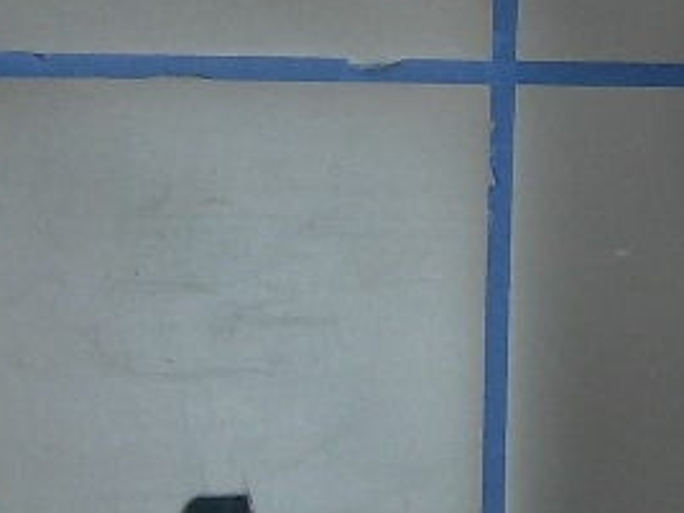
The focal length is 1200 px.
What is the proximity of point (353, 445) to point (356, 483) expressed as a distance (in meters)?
0.017

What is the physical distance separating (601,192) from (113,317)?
0.209 meters

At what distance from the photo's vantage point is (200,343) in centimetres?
51.5

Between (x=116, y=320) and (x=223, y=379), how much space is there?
5.1 centimetres

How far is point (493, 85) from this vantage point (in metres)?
0.481

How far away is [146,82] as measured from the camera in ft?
1.647

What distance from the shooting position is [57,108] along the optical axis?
509 millimetres

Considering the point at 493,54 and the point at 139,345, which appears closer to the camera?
the point at 493,54

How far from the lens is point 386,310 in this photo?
19.71 inches

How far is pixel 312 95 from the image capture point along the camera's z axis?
0.492 m

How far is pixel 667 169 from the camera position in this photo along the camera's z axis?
0.475m

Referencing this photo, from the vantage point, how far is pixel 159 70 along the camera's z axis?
50.0 centimetres

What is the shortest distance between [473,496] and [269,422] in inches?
3.61

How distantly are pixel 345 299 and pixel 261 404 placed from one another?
0.058 m

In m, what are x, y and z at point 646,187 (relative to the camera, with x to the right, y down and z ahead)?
(0.124, -0.028, 0.477)

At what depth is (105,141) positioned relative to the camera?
508mm

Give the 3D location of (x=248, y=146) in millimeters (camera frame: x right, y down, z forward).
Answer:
(-37, -45, 499)

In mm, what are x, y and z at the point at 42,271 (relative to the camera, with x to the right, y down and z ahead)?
(-123, 6, 520)

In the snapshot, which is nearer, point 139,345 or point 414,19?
point 414,19

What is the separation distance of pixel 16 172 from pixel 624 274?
253 millimetres

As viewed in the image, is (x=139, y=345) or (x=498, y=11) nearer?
(x=498, y=11)
